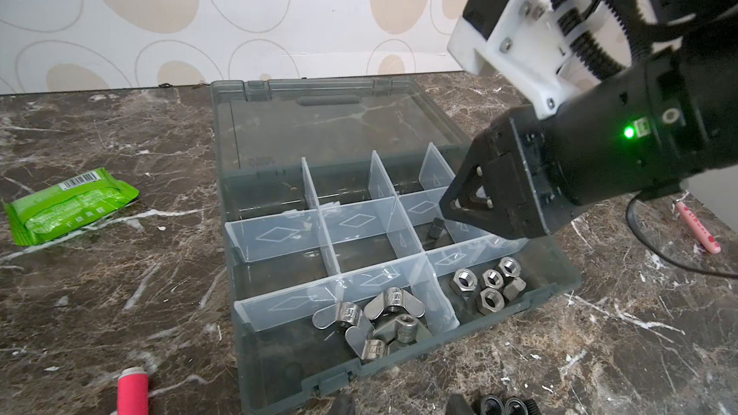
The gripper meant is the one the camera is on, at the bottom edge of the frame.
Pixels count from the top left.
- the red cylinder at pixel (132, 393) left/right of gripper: left
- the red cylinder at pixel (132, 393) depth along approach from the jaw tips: 7.2 centimetres
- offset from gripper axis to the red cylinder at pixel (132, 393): left by 17.7 centimetres / down by 8.1 centimetres
